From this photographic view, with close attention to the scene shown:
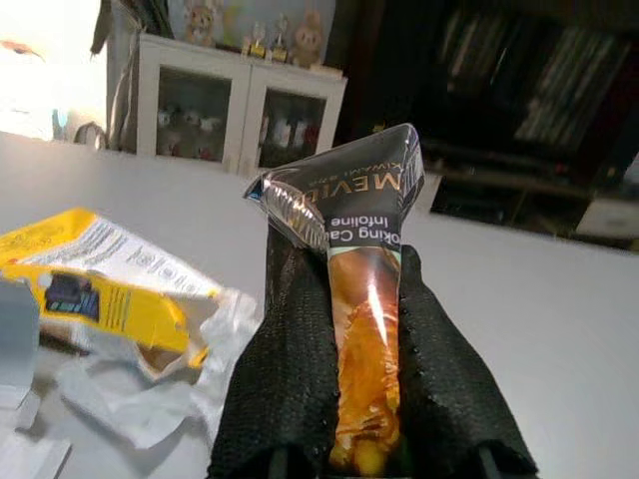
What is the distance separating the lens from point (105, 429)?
0.220 m

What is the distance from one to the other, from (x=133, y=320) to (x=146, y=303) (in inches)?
0.50

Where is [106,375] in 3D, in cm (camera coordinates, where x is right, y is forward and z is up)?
(-12.5, 23.9, -8.1)

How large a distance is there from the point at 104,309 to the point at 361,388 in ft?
0.782

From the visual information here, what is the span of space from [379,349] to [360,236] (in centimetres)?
2.3

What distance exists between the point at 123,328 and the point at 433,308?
23.2cm

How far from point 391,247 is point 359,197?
1.5 cm

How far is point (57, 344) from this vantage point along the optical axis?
10.69 inches

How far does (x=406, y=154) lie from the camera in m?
0.097

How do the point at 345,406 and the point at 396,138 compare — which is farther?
the point at 396,138

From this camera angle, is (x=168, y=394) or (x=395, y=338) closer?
(x=395, y=338)

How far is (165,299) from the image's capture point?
25.1 centimetres

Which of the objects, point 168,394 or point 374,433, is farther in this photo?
point 168,394

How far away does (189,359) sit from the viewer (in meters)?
0.242

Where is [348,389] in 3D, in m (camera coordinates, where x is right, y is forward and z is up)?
(0.005, 0.063, -0.024)

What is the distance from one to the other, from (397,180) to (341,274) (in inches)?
1.12

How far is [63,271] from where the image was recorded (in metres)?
0.257

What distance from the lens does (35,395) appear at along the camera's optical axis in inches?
8.41

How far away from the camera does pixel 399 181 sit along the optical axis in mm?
90

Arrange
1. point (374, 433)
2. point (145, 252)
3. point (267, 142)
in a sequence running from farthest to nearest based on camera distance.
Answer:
point (267, 142), point (145, 252), point (374, 433)

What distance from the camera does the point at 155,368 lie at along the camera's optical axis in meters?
0.240

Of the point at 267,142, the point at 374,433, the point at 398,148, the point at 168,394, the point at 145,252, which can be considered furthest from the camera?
the point at 267,142

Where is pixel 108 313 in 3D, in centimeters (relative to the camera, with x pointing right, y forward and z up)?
(-13.1, 25.3, -4.7)
